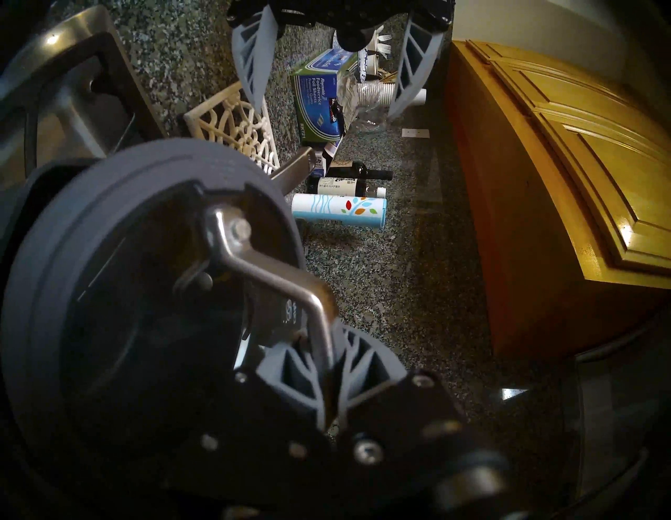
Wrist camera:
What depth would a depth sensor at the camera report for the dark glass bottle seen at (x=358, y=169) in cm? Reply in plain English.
Its depth is about 72.9 centimeters.

